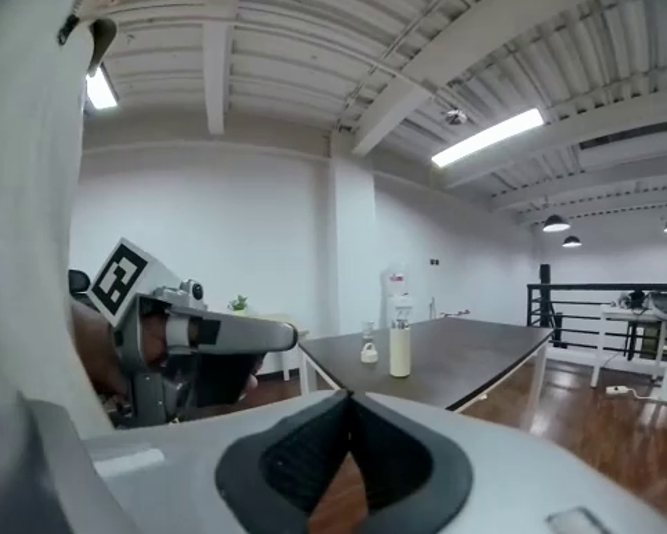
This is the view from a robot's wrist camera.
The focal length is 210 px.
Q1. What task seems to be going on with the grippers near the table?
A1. Handling items on the table

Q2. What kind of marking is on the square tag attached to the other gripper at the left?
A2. A black and white fiducial marker

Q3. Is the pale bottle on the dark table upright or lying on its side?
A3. Upright

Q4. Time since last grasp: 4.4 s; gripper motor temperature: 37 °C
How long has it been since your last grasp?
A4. It has been 4.4 seconds since my last grasp.

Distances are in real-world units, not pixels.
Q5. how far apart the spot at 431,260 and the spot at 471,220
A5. 4.9 feet

